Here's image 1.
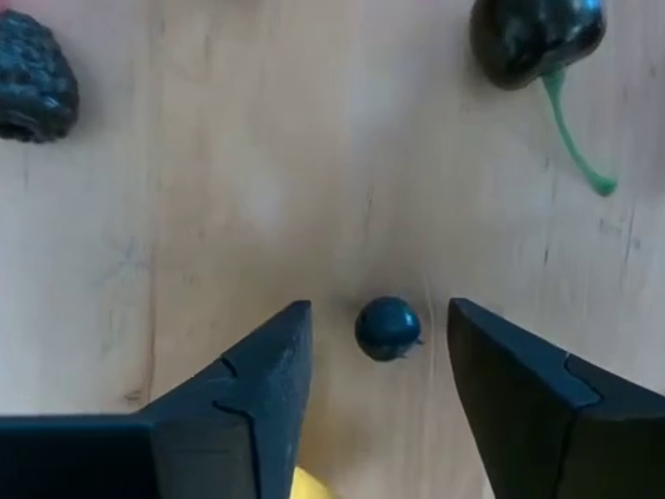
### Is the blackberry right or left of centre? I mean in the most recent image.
left

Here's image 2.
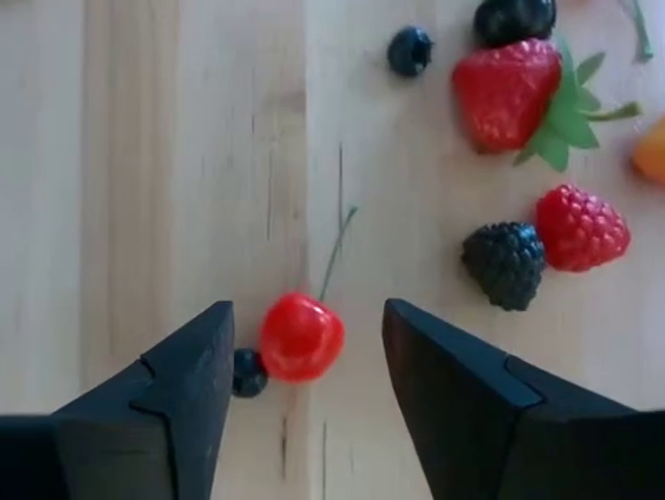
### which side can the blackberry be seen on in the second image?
right

